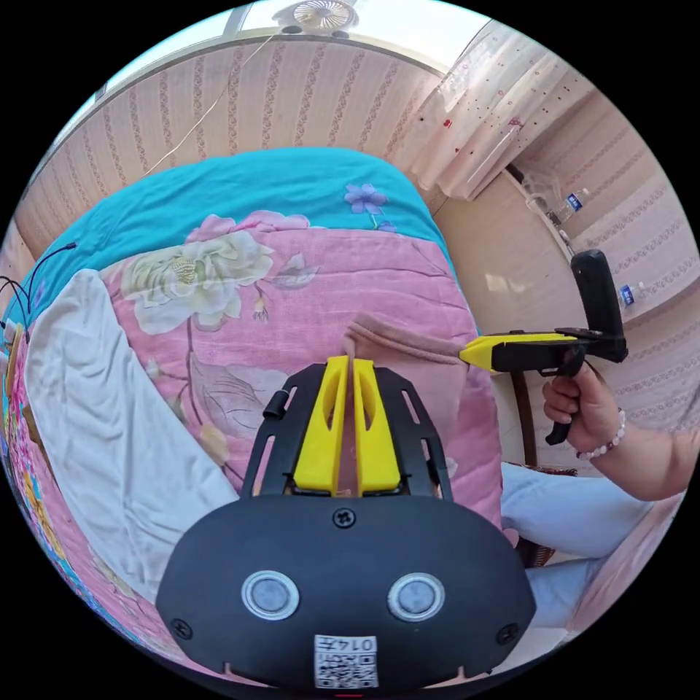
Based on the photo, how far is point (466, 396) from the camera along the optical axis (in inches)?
5.93

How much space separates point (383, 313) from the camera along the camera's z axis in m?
0.163

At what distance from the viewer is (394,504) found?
49mm

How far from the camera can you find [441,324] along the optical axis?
168 millimetres

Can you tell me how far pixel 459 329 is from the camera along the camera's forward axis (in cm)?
16.9

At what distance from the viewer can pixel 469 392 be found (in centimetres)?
15.2

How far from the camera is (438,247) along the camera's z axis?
0.689ft
